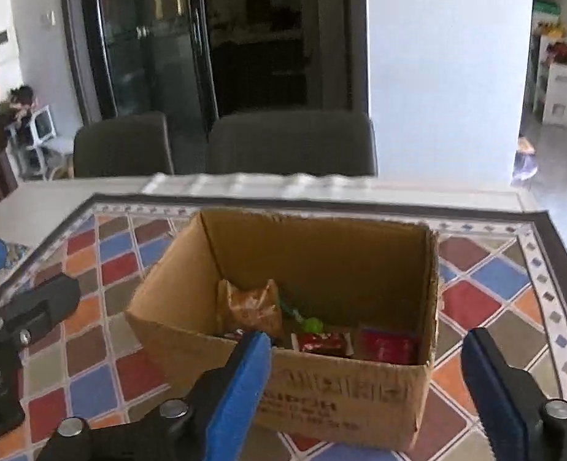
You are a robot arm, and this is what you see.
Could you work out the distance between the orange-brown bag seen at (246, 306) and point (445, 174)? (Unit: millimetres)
1264 millimetres

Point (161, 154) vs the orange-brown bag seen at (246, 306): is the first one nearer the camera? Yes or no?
no

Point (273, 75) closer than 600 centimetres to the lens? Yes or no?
yes

